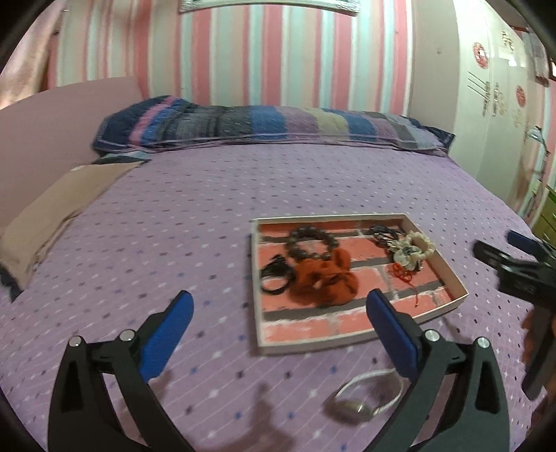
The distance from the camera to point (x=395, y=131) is 40.1 inches.
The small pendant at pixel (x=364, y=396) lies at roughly 6.5 inches from the camera.
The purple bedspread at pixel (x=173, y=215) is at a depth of 17.9 inches.
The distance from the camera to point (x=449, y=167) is 35.9 inches.
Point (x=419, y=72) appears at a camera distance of 43.5 inches.
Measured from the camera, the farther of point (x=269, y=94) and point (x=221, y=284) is point (x=269, y=94).
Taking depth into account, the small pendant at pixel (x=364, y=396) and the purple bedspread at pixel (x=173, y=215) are 19.4 inches apart.
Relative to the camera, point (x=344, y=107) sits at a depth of 56.6 inches.
